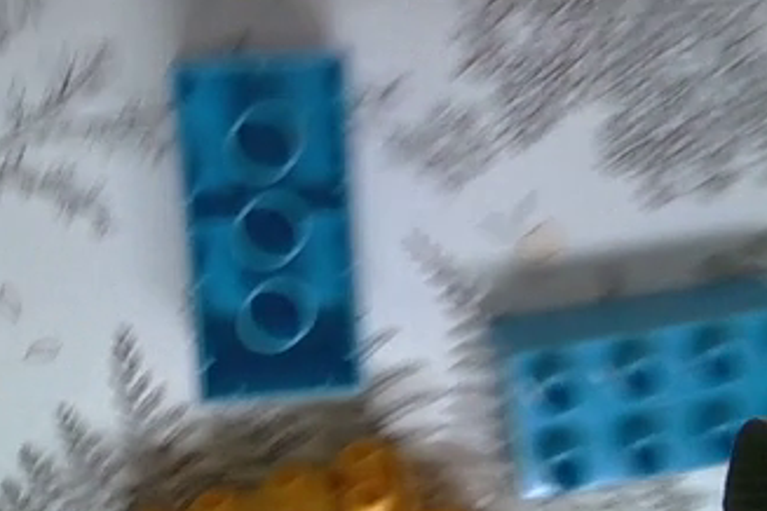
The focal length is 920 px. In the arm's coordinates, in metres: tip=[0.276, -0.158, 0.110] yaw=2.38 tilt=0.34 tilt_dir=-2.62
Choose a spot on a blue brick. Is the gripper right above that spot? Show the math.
Blue brick: at (268, 226)
Where the gripper would land: (278, 274)
Gap right in the image ≈ -0.002 m
Gap up in the image ≈ 0.009 m
Image right, in the arm's axes = (cos(yaw), sin(yaw)) = (cos(2.38), sin(2.38)) = (-0.724, 0.690)
Image up, in the arm's axes = (-sin(yaw), cos(yaw)) = (-0.690, -0.724)
Move = gap right × image right + gap up × image up = -0.002 × (-0.724, 0.690) + 0.009 × (-0.690, -0.724) = (-0.005, -0.008) m
New position = tip + move = (0.276, -0.158) + (-0.005, -0.008) = (0.271, -0.166) m
Length of the move = √((-0.005)² + (-0.008)²) = 0.009 m
Lined up (within 0.02 m)? 0.009 < 0.02, so yes
